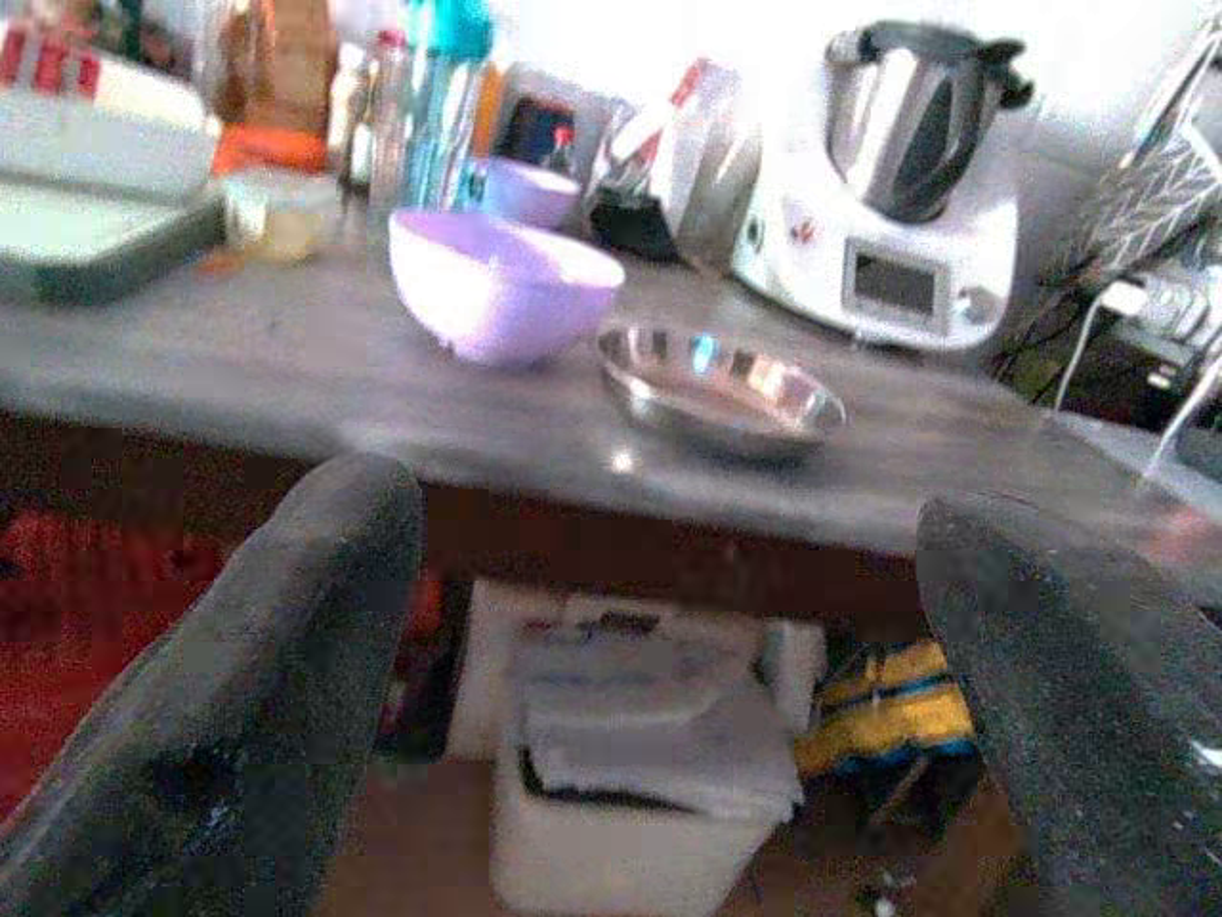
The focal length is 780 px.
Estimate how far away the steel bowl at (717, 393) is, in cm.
46.2
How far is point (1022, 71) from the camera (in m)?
0.981
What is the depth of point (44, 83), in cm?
48.1
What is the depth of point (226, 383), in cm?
35.6
